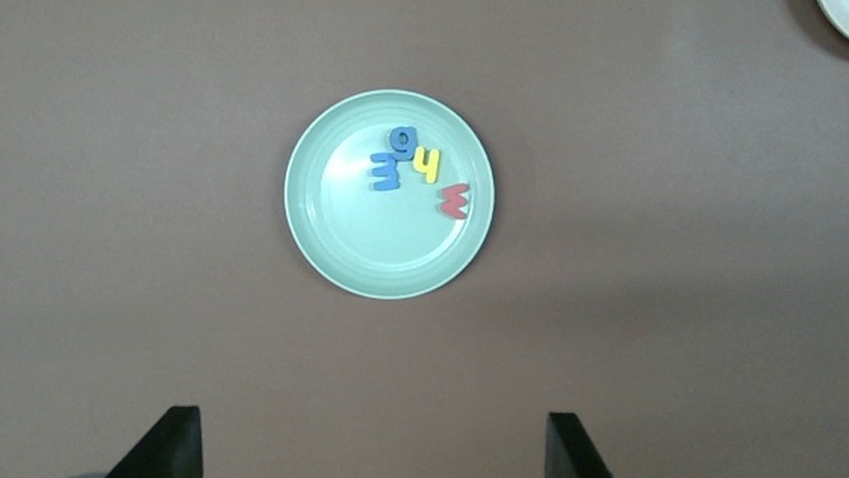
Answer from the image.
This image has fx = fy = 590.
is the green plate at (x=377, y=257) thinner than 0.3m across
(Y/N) Y
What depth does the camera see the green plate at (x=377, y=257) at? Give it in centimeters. Around 58.2cm
